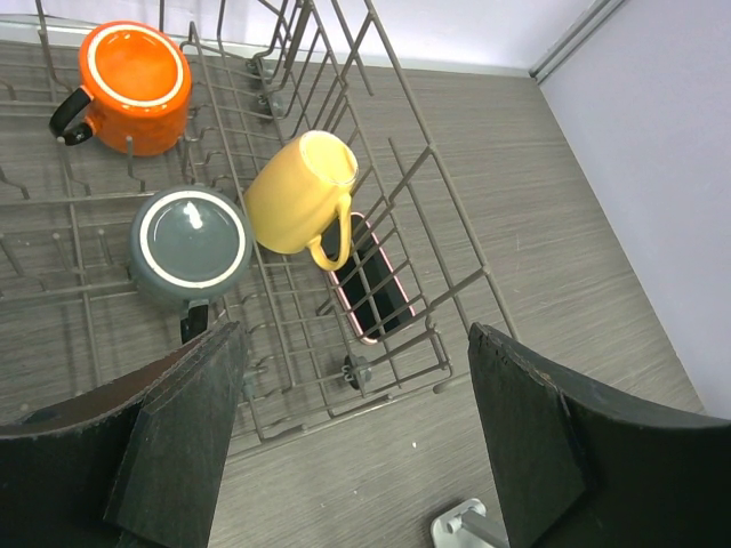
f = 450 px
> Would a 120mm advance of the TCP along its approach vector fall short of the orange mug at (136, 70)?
Yep
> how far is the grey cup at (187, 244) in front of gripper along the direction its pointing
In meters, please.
0.138m
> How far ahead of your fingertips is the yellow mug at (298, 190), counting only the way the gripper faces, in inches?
8.2in
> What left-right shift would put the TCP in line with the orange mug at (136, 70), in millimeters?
Left: 183mm
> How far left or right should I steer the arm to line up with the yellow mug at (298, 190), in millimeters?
Left: 51mm
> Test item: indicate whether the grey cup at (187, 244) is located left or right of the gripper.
Left
